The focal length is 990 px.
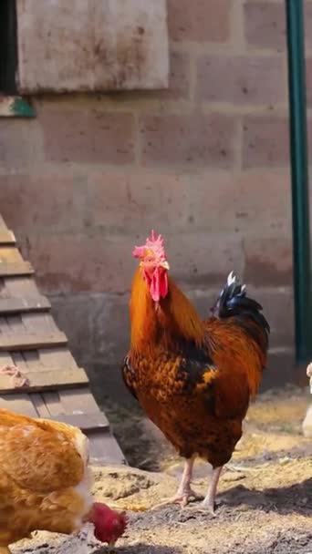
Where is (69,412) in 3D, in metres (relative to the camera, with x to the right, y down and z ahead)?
(-0.40, 0.63, 4.58)

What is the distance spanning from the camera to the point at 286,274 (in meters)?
6.86

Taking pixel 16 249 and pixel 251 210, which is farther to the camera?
pixel 251 210

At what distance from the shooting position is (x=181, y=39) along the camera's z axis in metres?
6.43

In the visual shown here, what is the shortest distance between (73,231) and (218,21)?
170 centimetres

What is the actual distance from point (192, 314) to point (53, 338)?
90 centimetres

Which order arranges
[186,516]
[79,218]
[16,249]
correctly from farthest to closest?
[79,218]
[16,249]
[186,516]

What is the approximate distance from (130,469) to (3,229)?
1.58 metres

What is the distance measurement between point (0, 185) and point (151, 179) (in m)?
1.00

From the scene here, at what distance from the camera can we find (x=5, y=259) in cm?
518

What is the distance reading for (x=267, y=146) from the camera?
22.1 feet

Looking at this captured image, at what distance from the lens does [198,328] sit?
4.27m

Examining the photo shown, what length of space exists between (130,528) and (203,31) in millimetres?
3694

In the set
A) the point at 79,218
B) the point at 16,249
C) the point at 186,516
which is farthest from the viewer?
the point at 79,218

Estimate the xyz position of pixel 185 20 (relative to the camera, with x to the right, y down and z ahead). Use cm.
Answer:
(19, -167, 644)

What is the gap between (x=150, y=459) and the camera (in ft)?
17.5

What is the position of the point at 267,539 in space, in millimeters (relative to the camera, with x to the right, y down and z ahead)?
(415, 976, 3680)

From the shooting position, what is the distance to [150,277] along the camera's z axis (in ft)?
13.4

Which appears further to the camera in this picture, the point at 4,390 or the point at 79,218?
the point at 79,218

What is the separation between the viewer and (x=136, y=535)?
12.4 feet

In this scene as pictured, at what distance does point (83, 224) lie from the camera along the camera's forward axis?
6270 mm

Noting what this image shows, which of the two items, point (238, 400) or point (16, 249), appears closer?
point (238, 400)

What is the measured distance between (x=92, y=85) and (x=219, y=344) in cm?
224
